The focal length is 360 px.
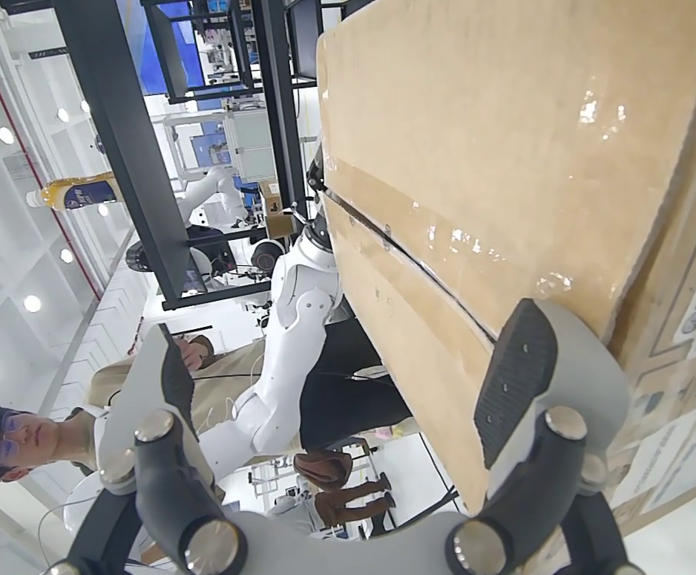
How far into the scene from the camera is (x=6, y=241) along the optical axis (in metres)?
4.20

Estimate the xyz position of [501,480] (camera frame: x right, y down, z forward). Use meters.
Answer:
(0.031, 0.040, 0.071)

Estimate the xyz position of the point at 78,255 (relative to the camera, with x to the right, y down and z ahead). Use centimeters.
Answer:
(-366.5, -39.3, 494.1)

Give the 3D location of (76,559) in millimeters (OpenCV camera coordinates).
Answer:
(-50, 50, 64)

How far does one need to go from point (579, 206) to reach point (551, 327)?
0.097 ft

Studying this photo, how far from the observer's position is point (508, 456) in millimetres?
75

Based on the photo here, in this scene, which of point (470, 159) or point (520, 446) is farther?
point (470, 159)

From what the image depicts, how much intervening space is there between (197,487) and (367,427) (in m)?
0.88

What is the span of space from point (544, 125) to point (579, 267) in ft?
0.12

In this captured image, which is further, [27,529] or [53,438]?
[27,529]

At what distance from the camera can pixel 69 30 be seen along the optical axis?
56.1 centimetres

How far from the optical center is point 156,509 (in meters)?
0.07

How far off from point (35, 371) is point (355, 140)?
5.75 m

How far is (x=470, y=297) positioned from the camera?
0.461ft

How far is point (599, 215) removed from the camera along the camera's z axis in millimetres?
76

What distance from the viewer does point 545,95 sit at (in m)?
0.08

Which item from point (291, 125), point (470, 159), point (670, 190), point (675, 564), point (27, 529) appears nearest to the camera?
point (670, 190)

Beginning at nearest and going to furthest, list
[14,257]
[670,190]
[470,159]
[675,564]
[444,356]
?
[670,190] < [470,159] < [444,356] < [675,564] < [14,257]

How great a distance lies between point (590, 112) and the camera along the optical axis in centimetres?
7.3

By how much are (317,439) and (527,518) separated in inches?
34.13

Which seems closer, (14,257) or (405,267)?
(405,267)

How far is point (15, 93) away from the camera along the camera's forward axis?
387.7 centimetres

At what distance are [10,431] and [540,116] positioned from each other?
1.25 metres
